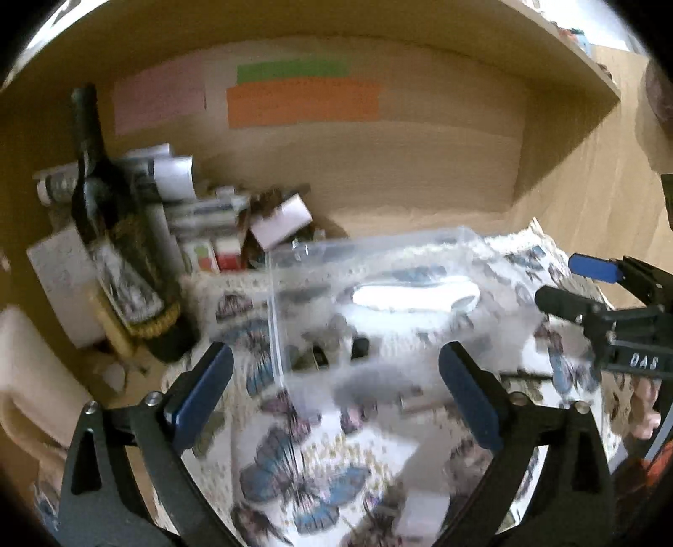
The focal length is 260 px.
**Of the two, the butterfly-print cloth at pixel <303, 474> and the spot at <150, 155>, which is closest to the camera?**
butterfly-print cloth at pixel <303, 474>

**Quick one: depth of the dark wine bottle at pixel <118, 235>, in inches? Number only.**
5.9

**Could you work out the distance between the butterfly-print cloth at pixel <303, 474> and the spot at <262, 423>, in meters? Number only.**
0.056

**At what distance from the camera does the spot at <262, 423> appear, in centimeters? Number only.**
18.2

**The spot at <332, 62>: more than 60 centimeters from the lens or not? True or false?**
false

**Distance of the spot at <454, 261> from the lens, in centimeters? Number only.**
35.7

